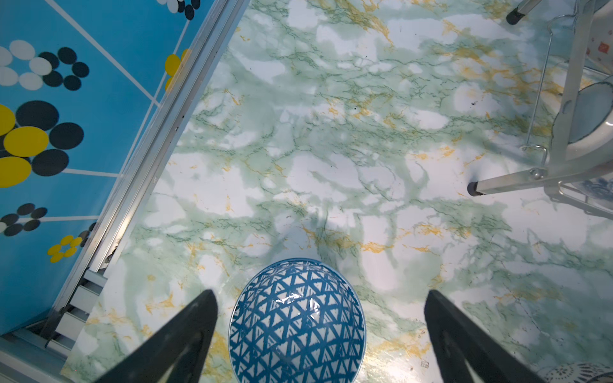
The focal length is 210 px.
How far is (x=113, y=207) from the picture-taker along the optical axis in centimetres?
27.2

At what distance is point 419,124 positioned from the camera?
0.886 feet

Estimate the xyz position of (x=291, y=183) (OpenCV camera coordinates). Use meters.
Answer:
(-0.029, 0.004, 0.257)

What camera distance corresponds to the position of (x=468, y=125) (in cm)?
27.1

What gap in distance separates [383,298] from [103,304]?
31.2 cm

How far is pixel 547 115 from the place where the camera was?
276 mm

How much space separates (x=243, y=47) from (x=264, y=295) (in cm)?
28.3

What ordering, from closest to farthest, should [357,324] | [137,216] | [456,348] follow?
[456,348], [357,324], [137,216]

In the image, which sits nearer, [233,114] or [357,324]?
[357,324]

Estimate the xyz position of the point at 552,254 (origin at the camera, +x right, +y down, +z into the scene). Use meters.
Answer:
(0.279, 0.084, 0.253)

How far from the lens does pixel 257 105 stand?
270mm

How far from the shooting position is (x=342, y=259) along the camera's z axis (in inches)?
9.73

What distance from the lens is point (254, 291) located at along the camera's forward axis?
0.661ft

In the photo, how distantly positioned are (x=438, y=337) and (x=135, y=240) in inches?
11.97

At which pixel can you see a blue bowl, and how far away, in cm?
(297, 327), 22.7 cm

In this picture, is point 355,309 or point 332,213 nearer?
point 355,309

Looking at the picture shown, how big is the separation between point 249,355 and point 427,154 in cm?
27.5

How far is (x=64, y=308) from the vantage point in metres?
0.251
